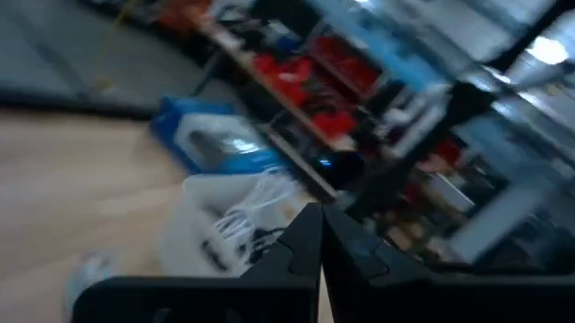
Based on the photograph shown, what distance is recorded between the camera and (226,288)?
0.111 ft

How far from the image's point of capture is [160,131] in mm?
481

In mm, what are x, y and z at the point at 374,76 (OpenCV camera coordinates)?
(1058, -1032, 3725)

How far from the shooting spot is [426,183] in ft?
7.041

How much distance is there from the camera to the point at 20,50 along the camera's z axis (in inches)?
80.31

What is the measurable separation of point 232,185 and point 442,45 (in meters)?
3.862

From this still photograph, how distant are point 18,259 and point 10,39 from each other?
262.3 cm

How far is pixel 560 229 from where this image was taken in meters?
3.359

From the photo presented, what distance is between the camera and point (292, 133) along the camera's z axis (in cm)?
349.5

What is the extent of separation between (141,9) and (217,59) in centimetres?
141.0

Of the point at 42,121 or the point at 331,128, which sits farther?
the point at 331,128

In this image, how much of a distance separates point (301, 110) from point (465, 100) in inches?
71.11

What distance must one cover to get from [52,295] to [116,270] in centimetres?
5.0

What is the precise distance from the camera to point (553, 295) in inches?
1.33

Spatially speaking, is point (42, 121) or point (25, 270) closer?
point (25, 270)

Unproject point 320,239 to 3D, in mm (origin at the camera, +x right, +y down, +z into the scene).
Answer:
(8, 20, 77)

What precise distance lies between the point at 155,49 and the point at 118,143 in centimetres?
408.3

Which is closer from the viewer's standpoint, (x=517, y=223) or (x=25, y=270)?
(x=25, y=270)

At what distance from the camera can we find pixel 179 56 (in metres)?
4.101

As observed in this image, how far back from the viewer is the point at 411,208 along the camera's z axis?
3148 mm

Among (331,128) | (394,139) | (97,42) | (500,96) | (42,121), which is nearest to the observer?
(42,121)

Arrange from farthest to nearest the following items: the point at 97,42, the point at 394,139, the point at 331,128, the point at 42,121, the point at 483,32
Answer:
1. the point at 483,32
2. the point at 97,42
3. the point at 394,139
4. the point at 331,128
5. the point at 42,121

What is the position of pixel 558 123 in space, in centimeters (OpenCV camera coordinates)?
(299.4, -42.3, 327.7)
